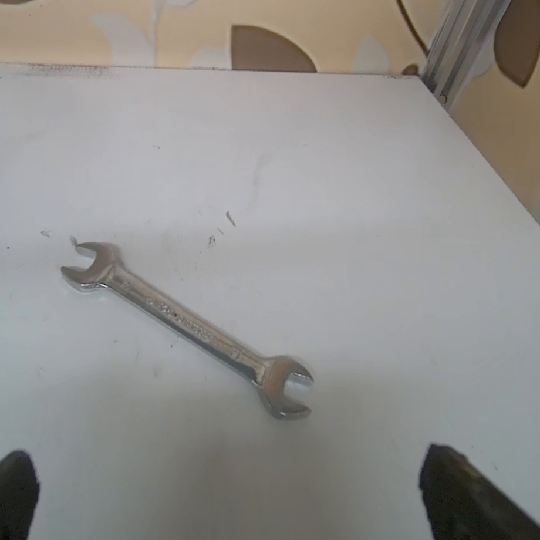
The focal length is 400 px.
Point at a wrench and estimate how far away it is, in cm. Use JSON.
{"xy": [267, 371], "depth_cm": 18.7}
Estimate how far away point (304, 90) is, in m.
0.395
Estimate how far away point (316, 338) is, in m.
0.206
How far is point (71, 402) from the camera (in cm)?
17.7
